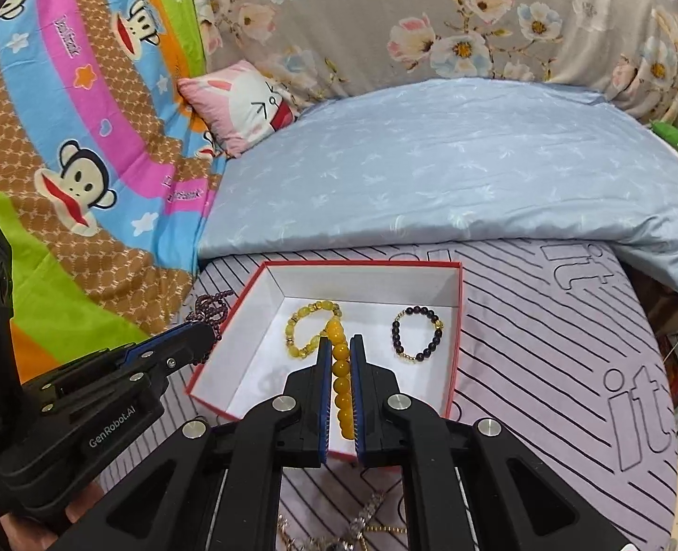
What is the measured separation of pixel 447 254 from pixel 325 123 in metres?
0.678

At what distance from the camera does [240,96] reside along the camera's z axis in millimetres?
788

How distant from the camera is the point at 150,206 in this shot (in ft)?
1.707

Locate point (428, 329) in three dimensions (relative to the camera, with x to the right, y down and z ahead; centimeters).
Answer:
(9.2, 5.6, 28.7)

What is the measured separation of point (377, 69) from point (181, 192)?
0.789 metres

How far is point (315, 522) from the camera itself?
0.180m

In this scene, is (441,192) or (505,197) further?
(441,192)

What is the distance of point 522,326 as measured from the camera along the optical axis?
25.0 centimetres

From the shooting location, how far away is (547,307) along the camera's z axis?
0.252 meters

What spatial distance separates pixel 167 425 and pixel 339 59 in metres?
1.133

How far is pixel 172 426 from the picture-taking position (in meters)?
0.277

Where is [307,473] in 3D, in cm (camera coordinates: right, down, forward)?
(-2.8, 17.6, 21.5)

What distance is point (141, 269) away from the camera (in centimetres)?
44.6

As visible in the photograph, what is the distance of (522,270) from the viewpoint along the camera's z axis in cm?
29.7

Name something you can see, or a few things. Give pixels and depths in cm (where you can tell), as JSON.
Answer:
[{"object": "dark red strand", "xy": [211, 307]}, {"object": "striped bedsheet", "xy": [551, 359], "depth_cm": 21.5}, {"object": "chain", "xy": [364, 518]}, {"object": "box", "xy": [452, 335]}, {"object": "amber bracelet", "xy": [340, 382]}]

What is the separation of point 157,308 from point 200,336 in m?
0.412

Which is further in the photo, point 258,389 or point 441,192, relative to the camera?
point 441,192

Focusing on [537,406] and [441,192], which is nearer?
[537,406]
